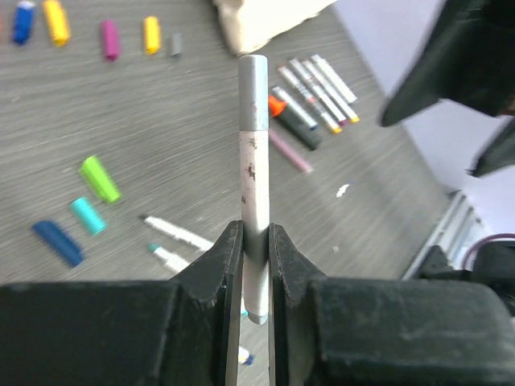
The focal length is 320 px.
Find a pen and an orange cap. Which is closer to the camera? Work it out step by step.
Pen: at (286, 74), depth ≈ 46.0 cm
Orange cap: at (276, 104), depth ≈ 41.1 cm
Compare the depths: 41.1 < 46.0
Answer: orange cap
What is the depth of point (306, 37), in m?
0.535
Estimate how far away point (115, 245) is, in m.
0.260
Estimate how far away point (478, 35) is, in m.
0.195
